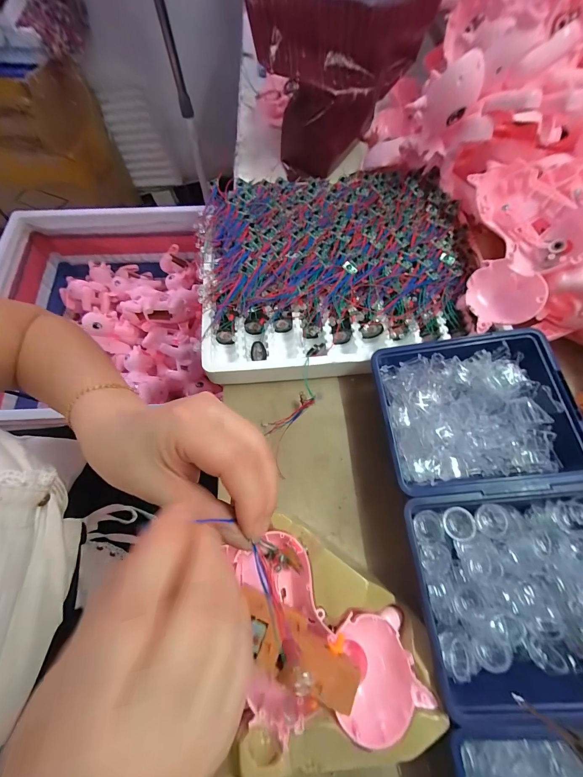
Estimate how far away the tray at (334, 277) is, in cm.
37.2
